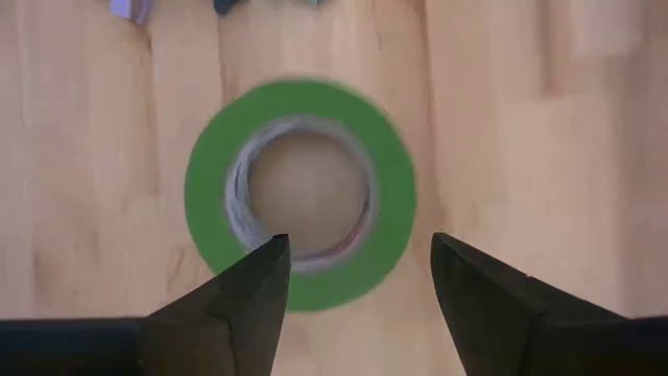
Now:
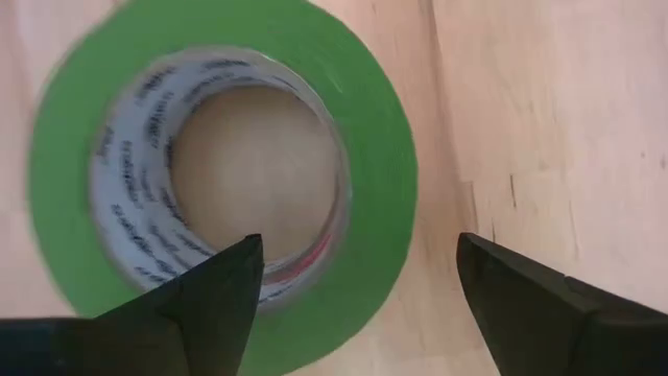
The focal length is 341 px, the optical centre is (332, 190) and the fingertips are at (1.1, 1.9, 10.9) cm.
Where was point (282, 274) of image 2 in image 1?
[326, 252]
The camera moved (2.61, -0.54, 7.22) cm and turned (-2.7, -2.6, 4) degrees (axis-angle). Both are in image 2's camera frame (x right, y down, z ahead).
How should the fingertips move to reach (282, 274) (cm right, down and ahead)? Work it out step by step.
In image 1: (326, 252)
Lens distortion: small
Corrected for the turn = (326, 252) rotated by (2.7, 2.6, -4) degrees = (345, 235)
Shift in x = 345 − 282 = 63 px
Pixels from centre = 345 − 332 = 13 px
Depth = (focal length × move right − pixels from centre × move ahead) / shift = (341 × 2.61 − 13 × 7.22) / 63 = (890.01 − 93.86) / 63 = 796.15 / 63 = 12.6 cm
Right of the camera = (x − centre x) × depth / focal length = (282 − 332) × 12.6 / 341 = -1.8 cm
Down from the camera = (y − centre y) × depth / focal length = (274 − 190) × 12.6 / 341 = 3.1 cm
From the fingertips = (right, down, depth) − fingertips = (-1.8, 3.1, 12.6) − (1.1, 1.9, 10.9) = (-2.9, 1.2, 1.7) cm
Between the fingers? maybe
